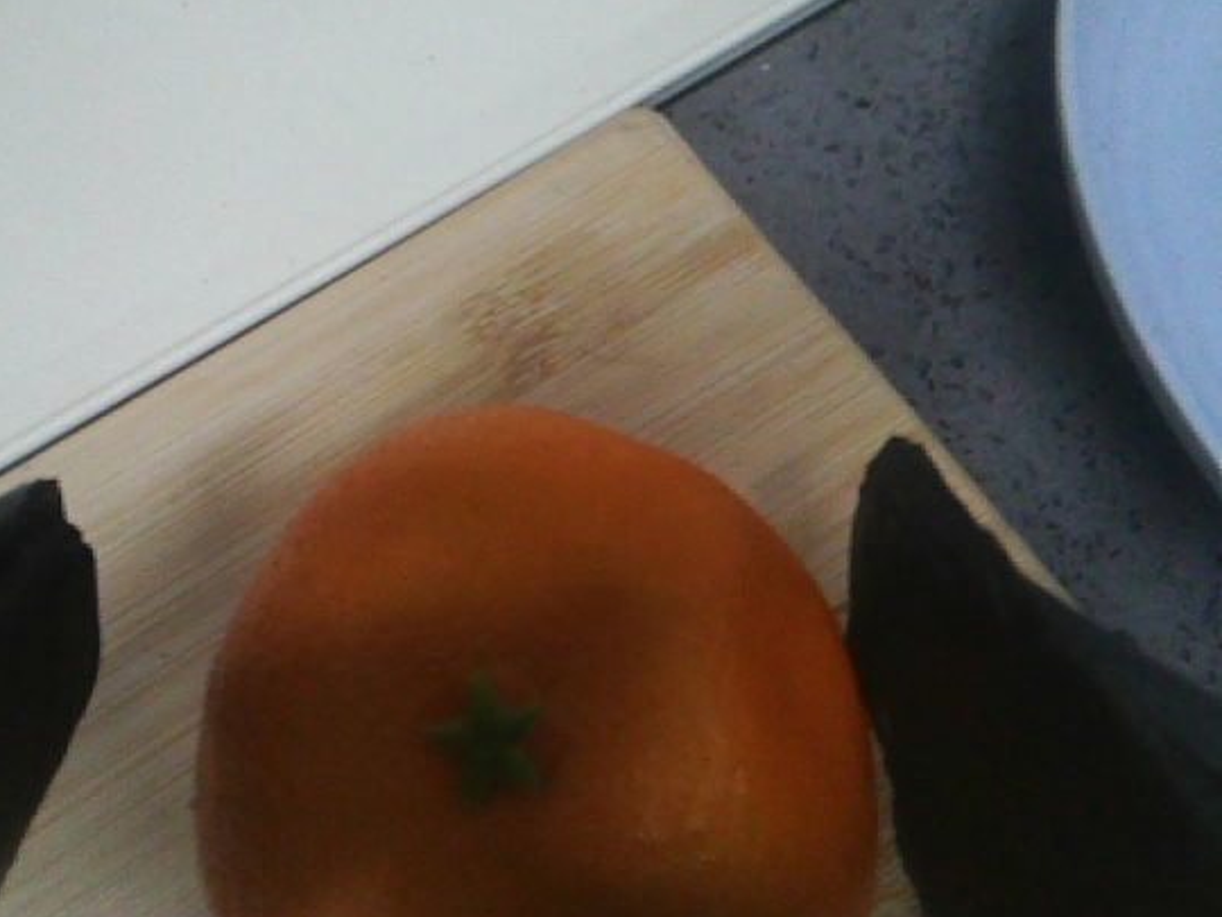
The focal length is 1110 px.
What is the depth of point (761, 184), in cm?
20.3
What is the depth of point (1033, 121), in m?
0.204
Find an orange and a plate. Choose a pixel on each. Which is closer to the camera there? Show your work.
Orange: pixel (535, 684), depth ≈ 9.5 cm
Plate: pixel (1139, 23), depth ≈ 19.4 cm
Compare the depths: 9.5 < 19.4
Closer to the camera: orange
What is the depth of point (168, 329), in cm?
19.6
